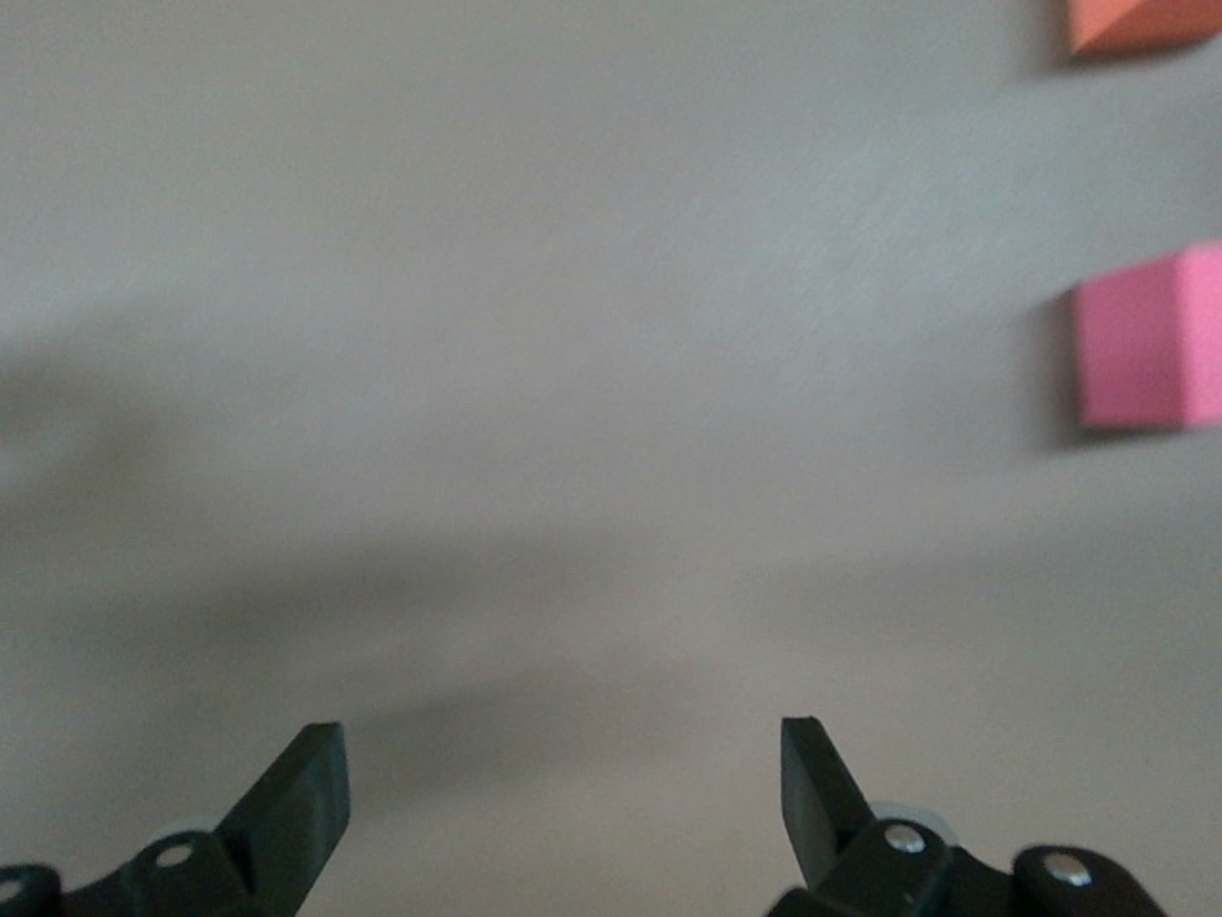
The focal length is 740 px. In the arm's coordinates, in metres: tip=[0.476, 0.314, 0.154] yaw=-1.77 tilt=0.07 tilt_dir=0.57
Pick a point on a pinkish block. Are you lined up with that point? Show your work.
Pinkish block: pixel (1152, 341)
Going straight down, the gripper lands at: (606, 576)
Offset right in the image ~ 0.205 m
Offset up in the image ~ 0.093 m
Image right, in the arm's axes = (cos(yaw), sin(yaw)) = (cos(-1.77), sin(-1.77)) = (-0.198, -0.980)
Image up, in the arm's axes = (-sin(yaw), cos(yaw)) = (0.980, -0.198)
Move = offset right * image right + offset up * image up = 0.205 * (-0.198, -0.980) + 0.093 * (0.980, -0.198) = (0.051, -0.219) m
Goal = tip + move = (0.476, 0.314) + (0.051, -0.219) = (0.527, 0.095) m
Length of the move = sqrt(0.051**2 + (-0.219)**2) = 0.225 m
Lined up (within 0.02 m)? 0.225 >= 0.02, so no
